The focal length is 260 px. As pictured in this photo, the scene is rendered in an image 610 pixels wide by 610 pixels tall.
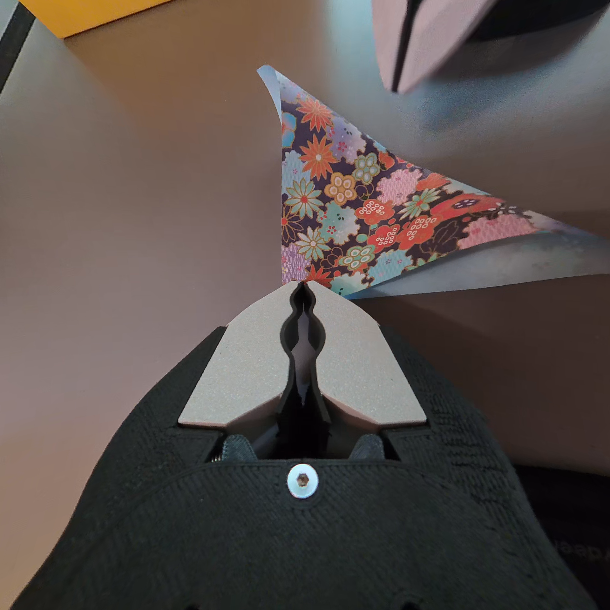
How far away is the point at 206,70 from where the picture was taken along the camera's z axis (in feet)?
0.696

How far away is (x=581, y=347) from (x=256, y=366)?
0.140 meters

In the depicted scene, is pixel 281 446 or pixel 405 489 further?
pixel 281 446

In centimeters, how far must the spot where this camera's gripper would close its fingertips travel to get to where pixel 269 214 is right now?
5.8

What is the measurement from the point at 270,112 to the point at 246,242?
10.3 centimetres

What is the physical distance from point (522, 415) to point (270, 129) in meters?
0.222

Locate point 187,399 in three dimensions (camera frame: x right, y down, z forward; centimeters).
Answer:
(-3.2, 2.6, 6.9)

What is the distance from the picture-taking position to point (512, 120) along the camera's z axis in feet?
0.471

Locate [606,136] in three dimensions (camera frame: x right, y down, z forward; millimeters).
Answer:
(154, -86, 130)

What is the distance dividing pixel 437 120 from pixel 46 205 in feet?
1.005

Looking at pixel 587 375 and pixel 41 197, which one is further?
pixel 41 197

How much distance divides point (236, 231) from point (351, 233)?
0.075 meters

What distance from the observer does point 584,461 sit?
103 millimetres

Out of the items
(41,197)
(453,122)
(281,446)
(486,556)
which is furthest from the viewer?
(41,197)

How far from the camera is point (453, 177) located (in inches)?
5.65

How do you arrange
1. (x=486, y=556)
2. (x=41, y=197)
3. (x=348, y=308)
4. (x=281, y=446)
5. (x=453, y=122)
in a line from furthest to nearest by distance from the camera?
(x=41, y=197) > (x=453, y=122) > (x=281, y=446) > (x=348, y=308) > (x=486, y=556)

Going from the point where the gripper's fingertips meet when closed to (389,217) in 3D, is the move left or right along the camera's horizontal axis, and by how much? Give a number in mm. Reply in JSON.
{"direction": "right", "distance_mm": 46}

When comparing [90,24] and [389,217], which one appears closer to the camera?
[389,217]

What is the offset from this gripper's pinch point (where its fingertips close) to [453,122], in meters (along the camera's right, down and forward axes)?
(0.088, -0.098, 0.008)

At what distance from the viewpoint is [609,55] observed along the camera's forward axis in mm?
140

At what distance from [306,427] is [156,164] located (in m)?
0.219

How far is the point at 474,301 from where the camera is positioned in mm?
126

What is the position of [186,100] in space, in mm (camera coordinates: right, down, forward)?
(-97, -167, 209)

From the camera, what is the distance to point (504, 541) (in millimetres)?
42

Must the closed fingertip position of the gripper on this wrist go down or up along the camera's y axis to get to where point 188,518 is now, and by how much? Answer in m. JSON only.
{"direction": "down", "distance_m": 0.047}

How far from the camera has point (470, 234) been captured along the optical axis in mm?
100

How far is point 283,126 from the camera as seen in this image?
13.3 centimetres
